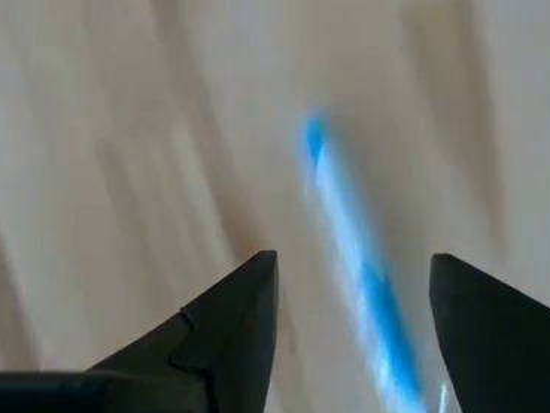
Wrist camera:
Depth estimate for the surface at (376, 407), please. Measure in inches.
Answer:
Depth: 8 in.
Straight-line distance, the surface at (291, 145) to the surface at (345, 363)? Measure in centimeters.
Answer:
Estimated: 9 cm.
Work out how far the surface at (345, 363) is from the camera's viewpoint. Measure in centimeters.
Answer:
About 20 cm.
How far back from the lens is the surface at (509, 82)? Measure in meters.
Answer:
Roughly 0.20 m.
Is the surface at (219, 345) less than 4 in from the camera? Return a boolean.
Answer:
True
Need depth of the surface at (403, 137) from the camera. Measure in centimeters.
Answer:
That's 20 cm.
